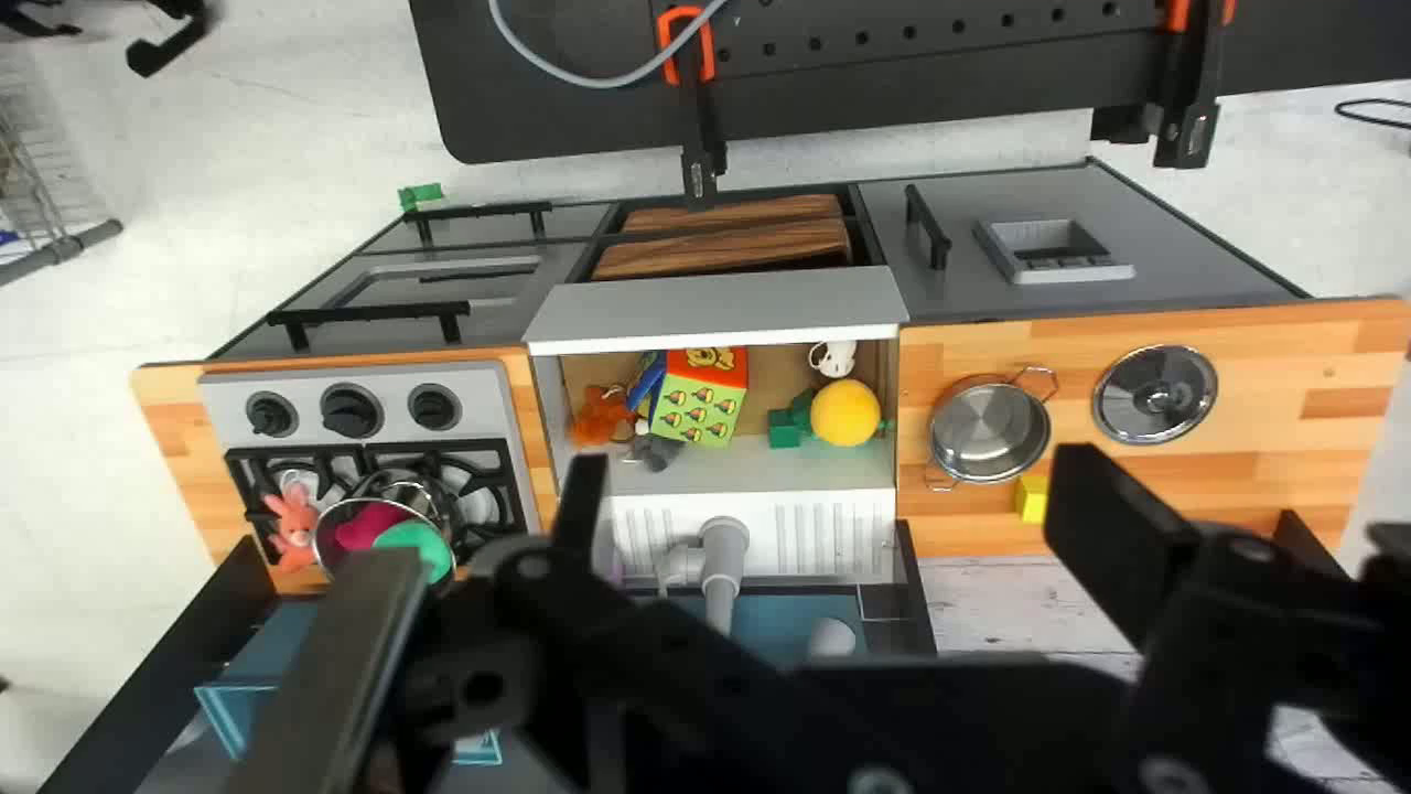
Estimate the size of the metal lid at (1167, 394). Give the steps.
Actual size ~ 10.4 cm
Edge pixels: (1094, 394), (1216, 394)
Apparent size = 1216 - 1094 = 122 px
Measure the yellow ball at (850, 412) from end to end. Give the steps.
Actual size ~ 6.7 cm
Edge pixels: (810, 412), (880, 412)
Apparent size = 880 - 810 = 70 px
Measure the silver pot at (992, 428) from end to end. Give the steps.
Actual size ~ 10.6 cm
Edge pixels: (930, 439), (1050, 418)
Apparent size = sqrt((1050 - 930)**2 + (439 - 418)**2) = 122 px
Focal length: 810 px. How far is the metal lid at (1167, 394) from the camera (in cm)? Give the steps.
Depth = focal length * actual size / apparent size = 810 * 10.4 / 122 = 69.0 cm
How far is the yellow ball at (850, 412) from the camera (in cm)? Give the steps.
Depth = focal length * actual size / apparent size = 810 * 6.7 / 70 = 77.5 cm
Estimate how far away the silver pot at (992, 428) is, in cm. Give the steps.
Depth = focal length * actual size / apparent size = 810 * 10.6 / 122 = 70.4 cm
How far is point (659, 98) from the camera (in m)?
0.48
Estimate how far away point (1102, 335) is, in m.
0.70
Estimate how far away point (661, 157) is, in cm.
123.1
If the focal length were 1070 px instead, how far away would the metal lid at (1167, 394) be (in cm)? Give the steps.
Depth = focal length * actual size / apparent size = 1070 * 10.4 / 122 = 91.2 cm
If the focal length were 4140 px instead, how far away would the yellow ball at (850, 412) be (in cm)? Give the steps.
Depth = focal length * actual size / apparent size = 4140 * 6.7 / 70 = 396.3 cm
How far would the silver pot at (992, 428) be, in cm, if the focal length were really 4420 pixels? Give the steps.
Depth = focal length * actual size / apparent size = 4420 * 10.6 / 122 = 384.0 cm
